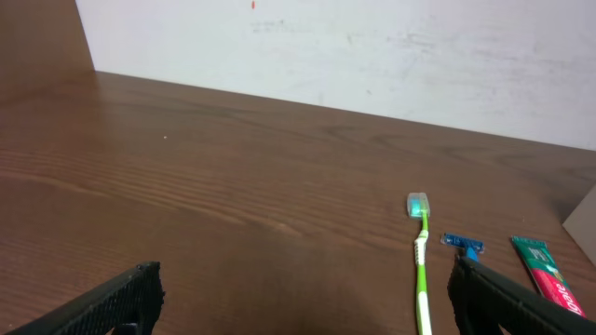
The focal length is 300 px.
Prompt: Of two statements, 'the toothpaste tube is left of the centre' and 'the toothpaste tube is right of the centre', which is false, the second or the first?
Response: the first

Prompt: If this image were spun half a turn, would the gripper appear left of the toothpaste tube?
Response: no

